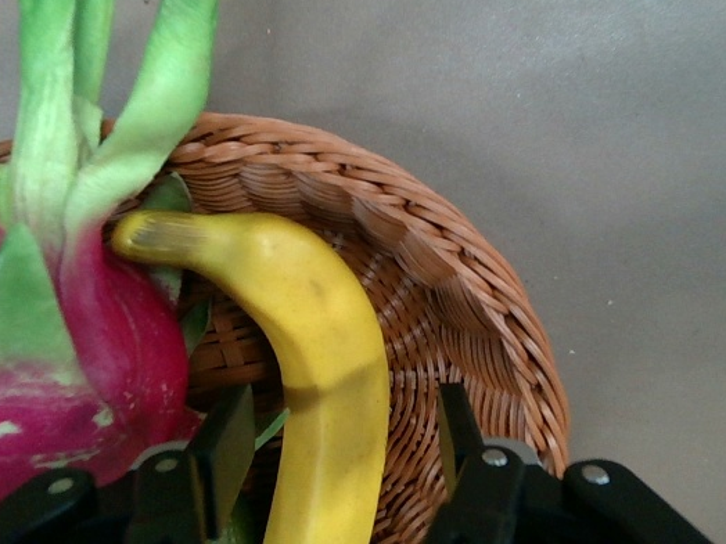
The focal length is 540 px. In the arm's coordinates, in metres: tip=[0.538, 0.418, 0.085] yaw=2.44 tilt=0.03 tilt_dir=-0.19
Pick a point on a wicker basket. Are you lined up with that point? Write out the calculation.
Wicker basket: at (457, 319)
Where the gripper would land: (351, 370)
Gap right in the image ≈ 0.041 m
Gap up in the image ≈ 0.011 m
Image right, in the arm's axes = (cos(yaw), sin(yaw)) = (cos(2.44), sin(2.44)) = (-0.764, 0.645)
Image up, in the arm's axes = (-sin(yaw), cos(yaw)) = (-0.645, -0.764)
Move = gap right × image right + gap up × image up = 0.041 × (-0.764, 0.645) + 0.011 × (-0.645, -0.764) = (-0.038, 0.018) m
Goal = tip + move = (0.538, 0.418) + (-0.038, 0.018) = (0.500, 0.436) m
Distance to move = √((-0.038)² + 0.018²) = 0.042 m
Lined up (within 0.02 m)? 0.042 ≥ 0.02, so no
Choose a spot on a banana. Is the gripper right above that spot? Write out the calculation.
Banana: at (268, 260)
Where the gripper would land: (351, 370)
Gap right in the image ≈ -0.026 m
Gap up in the image ≈ 0.043 m
Image right, in the arm's axes = (cos(yaw), sin(yaw)) = (cos(2.44), sin(2.44)) = (-0.764, 0.645)
Image up, in the arm's axes = (-sin(yaw), cos(yaw)) = (-0.645, -0.764)
Move = gap right × image right + gap up × image up = -0.026 × (-0.764, 0.645) + 0.043 × (-0.645, -0.764) = (-0.008, -0.050) m
Goal = tip + move = (0.538, 0.418) + (-0.008, -0.050) = (0.530, 0.368) m
Distance to move = √((-0.008)² + (-0.050)²) = 0.051 m
Lined up (within 0.02 m)? 0.051 ≥ 0.02, so no
